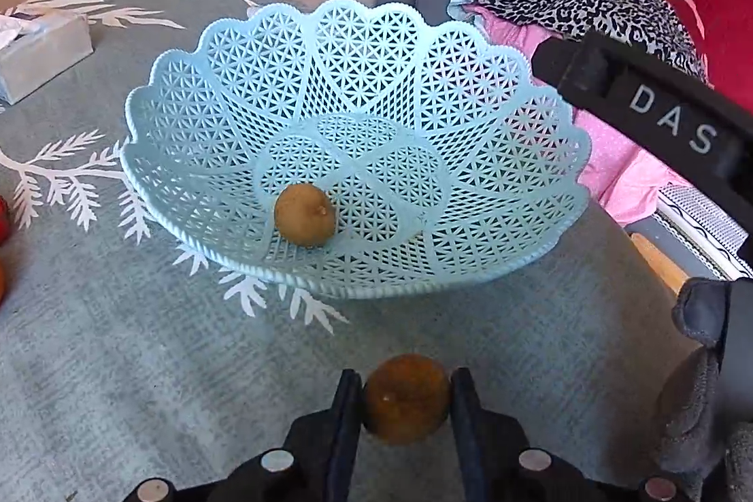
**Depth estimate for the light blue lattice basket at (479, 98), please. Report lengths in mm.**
235 millimeters

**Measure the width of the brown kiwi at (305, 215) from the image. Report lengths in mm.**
27 millimeters

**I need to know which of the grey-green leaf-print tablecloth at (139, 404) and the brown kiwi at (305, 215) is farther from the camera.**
the brown kiwi

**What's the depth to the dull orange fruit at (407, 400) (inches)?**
4.3 inches

